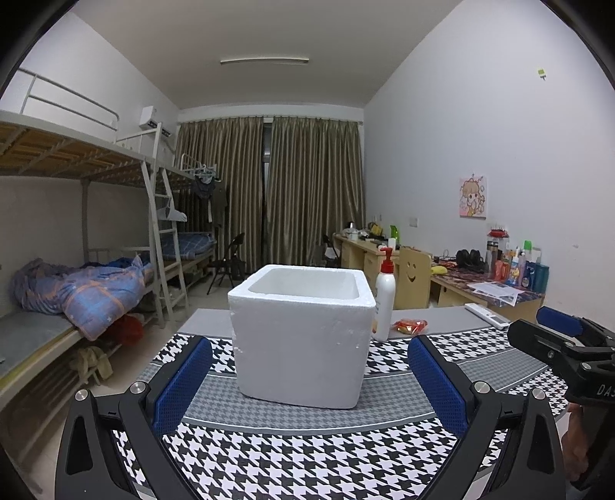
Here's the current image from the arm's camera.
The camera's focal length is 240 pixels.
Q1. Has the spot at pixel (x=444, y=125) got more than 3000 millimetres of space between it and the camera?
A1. Nope

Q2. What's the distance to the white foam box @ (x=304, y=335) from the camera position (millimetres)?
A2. 265 millimetres

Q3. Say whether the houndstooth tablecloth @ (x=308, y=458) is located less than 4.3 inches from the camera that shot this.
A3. Nope

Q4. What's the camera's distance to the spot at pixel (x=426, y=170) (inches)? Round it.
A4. 79 inches

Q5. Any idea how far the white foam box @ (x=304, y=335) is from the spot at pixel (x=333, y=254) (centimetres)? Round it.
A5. 311 centimetres

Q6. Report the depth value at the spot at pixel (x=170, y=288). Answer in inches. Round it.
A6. 85 inches

